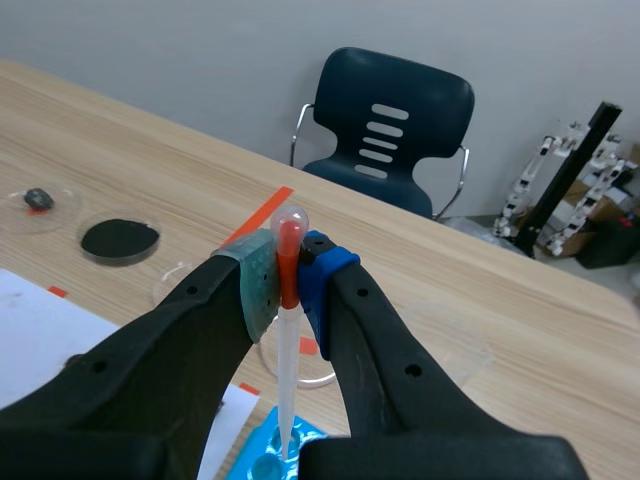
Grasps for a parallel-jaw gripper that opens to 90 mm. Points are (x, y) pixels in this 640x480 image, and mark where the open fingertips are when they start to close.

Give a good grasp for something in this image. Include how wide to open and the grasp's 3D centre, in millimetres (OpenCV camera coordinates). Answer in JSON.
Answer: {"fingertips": [[15, 209], [60, 196]], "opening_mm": 49, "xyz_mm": [-348, -43, 468]}

